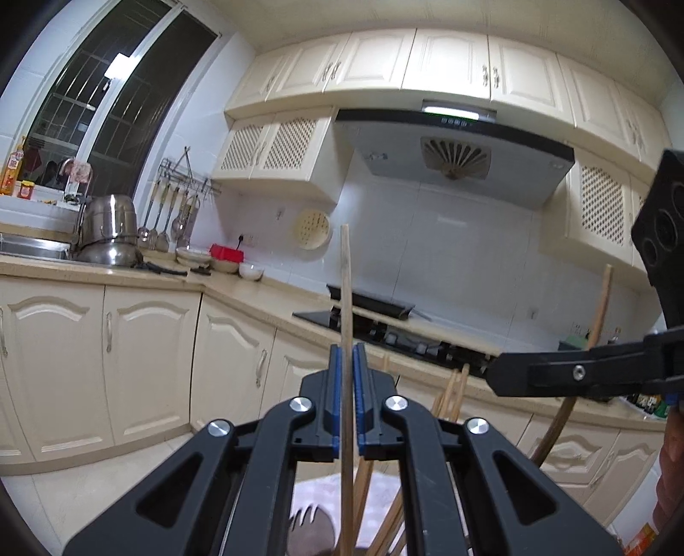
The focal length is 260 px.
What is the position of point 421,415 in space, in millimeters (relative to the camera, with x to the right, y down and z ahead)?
(24, 40, 72)

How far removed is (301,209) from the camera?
1.494 metres

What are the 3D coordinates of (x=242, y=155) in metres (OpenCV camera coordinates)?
(-0.595, -0.756, 1.312)

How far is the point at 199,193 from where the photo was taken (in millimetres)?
1367

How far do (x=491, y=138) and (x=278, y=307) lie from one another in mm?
961

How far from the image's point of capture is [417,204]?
4.095ft

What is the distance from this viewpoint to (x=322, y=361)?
2.468 feet

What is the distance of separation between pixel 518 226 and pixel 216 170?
173.0cm

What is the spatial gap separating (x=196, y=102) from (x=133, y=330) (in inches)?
51.41

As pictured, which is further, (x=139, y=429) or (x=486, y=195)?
(x=486, y=195)

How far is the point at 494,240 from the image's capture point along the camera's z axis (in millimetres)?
1097

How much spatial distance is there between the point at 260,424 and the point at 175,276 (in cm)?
99.3

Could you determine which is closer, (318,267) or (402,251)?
(402,251)

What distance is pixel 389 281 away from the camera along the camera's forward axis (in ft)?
4.205

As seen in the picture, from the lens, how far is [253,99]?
117.9 cm

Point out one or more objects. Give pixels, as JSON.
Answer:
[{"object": "pale wooden chopstick", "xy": [346, 300]}]

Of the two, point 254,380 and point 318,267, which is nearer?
point 254,380

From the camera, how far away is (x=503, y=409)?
547 millimetres
